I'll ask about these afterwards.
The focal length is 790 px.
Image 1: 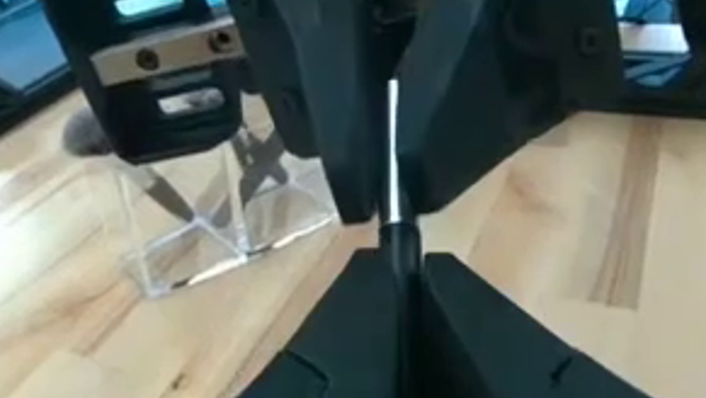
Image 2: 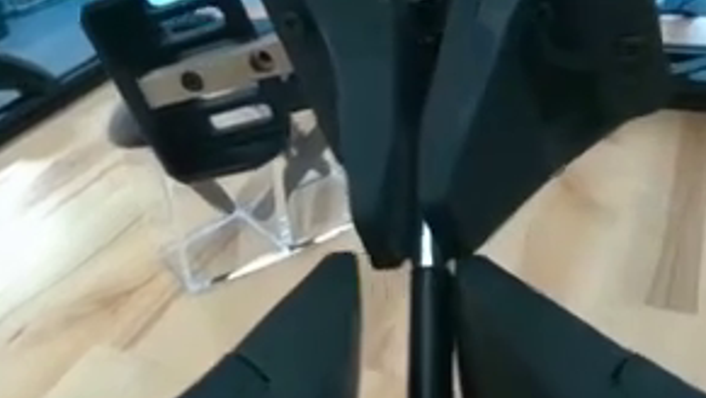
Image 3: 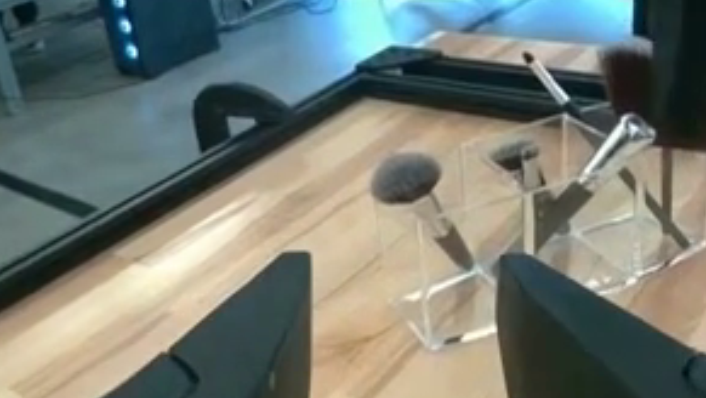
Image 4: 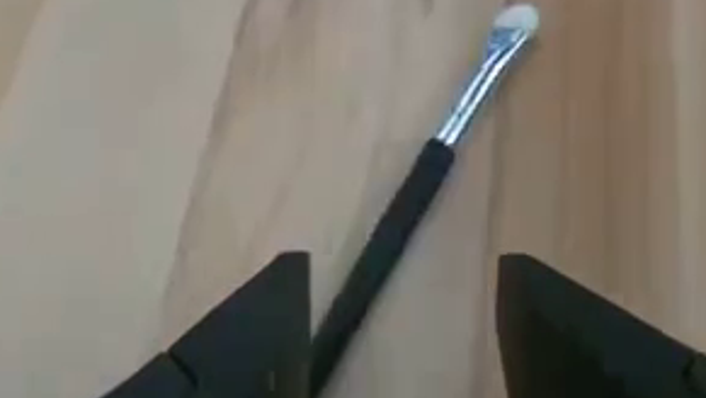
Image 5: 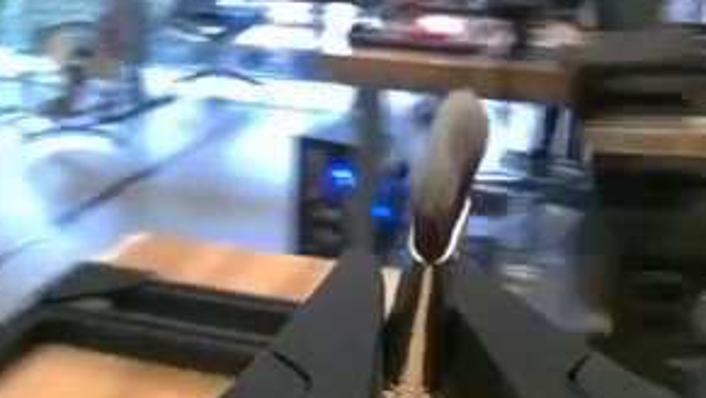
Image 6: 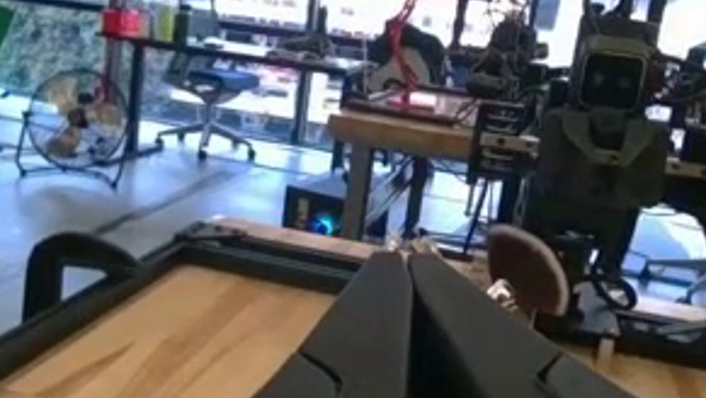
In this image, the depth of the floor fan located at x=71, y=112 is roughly 174.2 in.
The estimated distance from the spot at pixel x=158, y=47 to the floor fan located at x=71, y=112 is 25.1 in.
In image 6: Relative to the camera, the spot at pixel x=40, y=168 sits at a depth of 169.4 in.
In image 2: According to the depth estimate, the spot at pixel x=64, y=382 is 14.9 in from the camera.
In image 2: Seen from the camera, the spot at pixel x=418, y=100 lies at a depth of 5.8 in.
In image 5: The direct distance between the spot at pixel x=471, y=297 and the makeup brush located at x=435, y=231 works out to 0.4 in.
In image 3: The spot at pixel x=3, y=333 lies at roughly 19.2 in from the camera.
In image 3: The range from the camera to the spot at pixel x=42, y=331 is 19.1 in.
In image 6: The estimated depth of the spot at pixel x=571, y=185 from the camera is 21.3 in.
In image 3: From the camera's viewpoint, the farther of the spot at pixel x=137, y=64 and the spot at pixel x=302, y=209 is the spot at pixel x=137, y=64.
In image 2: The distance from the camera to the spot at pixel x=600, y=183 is 19.0 in.
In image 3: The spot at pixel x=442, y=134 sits 26.0 in from the camera.
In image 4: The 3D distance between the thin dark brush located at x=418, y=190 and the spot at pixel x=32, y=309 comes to 2.9 in.
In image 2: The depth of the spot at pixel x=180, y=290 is 17.0 in.
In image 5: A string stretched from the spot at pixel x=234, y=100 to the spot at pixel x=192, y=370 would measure 165.3 in.
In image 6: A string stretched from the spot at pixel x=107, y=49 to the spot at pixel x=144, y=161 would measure 28.0 in.
